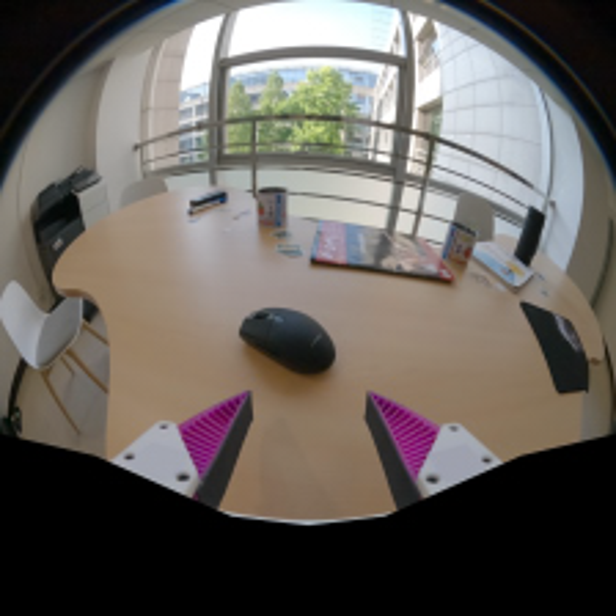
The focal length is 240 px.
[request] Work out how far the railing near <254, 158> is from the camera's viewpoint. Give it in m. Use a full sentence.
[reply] The depth of the railing near <254, 158> is 1.547 m.
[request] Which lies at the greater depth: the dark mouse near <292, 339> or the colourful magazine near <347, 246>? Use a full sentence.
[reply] Of the dark mouse near <292, 339> and the colourful magazine near <347, 246>, the camera is farther from the colourful magazine.
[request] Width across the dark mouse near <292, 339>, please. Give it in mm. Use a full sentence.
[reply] The estimated width of the dark mouse near <292, 339> is 55 mm.
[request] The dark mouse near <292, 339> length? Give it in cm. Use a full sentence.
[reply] The longest visible dimension of the dark mouse near <292, 339> is 10.1 cm.
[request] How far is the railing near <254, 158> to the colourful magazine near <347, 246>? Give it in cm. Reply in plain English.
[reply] Straight-line distance, the railing near <254, 158> to the colourful magazine near <347, 246>: 156.5 cm.
